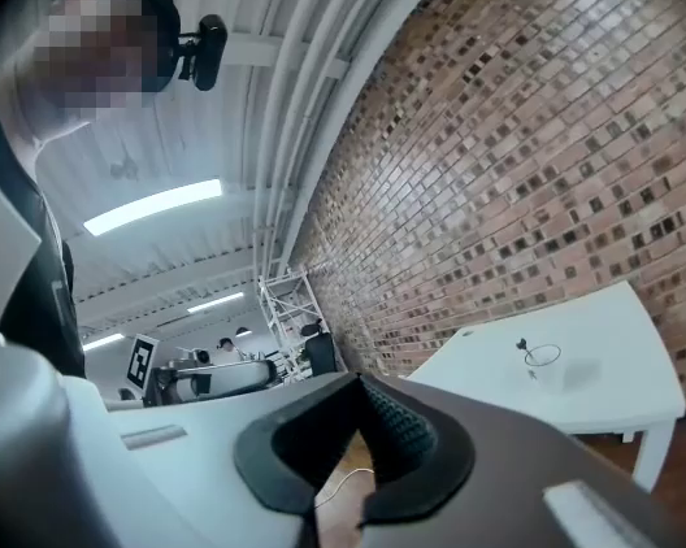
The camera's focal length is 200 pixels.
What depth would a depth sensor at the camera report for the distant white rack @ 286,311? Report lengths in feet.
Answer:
Close to 7.7 feet.
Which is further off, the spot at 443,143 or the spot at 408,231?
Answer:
The spot at 408,231, I'd say.
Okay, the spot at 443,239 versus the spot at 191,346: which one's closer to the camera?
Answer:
Should be the spot at 443,239.
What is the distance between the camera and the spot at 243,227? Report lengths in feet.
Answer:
The spot at 243,227 sits about 9.7 feet away.
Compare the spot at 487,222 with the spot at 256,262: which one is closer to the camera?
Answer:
the spot at 487,222
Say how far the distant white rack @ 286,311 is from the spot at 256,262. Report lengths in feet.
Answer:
Roughly 4.7 feet in a straight line.
